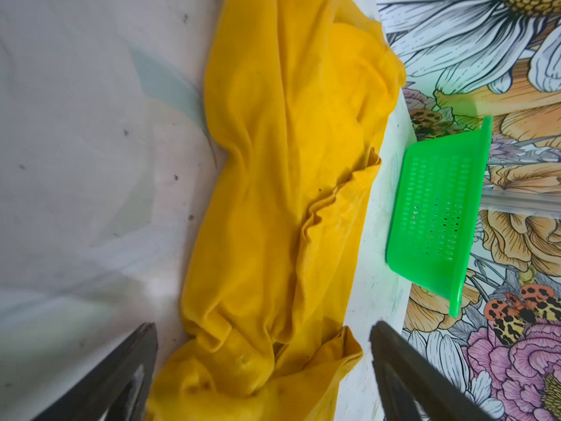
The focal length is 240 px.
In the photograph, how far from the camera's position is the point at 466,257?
11.81 inches

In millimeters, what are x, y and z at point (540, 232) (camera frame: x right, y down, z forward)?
(607, 48, 601)

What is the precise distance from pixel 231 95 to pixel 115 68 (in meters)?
0.04

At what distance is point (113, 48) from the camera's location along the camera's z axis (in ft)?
0.25

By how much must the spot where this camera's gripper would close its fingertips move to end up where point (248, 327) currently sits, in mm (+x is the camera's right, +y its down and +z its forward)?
(-11, 12, 35)

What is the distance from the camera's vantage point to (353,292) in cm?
30.5

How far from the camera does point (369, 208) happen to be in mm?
304

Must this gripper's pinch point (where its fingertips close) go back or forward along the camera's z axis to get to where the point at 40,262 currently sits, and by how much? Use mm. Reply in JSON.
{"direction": "back", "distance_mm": 25}

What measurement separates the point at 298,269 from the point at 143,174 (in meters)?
0.10

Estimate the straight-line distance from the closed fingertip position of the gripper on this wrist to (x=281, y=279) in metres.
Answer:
0.05

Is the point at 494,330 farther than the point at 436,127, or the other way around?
the point at 494,330

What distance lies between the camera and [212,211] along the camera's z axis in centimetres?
11.1

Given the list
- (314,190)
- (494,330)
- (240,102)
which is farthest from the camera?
(494,330)

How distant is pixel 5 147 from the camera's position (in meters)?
0.06

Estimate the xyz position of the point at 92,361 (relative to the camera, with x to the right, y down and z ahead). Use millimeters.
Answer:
(-72, 54, 87)

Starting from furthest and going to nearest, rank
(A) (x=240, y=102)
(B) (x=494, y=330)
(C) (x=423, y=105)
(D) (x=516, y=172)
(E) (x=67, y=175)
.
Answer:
(B) (x=494, y=330)
(D) (x=516, y=172)
(C) (x=423, y=105)
(A) (x=240, y=102)
(E) (x=67, y=175)

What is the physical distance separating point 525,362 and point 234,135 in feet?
2.63

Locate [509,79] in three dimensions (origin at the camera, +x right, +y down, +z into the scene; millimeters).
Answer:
(292, -158, 318)

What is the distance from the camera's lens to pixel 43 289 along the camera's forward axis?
72 mm

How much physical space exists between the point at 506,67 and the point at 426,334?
0.61 meters

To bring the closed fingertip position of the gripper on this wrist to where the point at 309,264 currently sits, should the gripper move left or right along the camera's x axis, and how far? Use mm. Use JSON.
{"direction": "right", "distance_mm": 24}

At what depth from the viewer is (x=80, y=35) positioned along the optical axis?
69 millimetres

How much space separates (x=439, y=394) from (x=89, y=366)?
11.6 centimetres

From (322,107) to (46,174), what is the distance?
13.2cm

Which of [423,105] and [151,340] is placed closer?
[151,340]

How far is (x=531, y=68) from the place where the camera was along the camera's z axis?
297mm
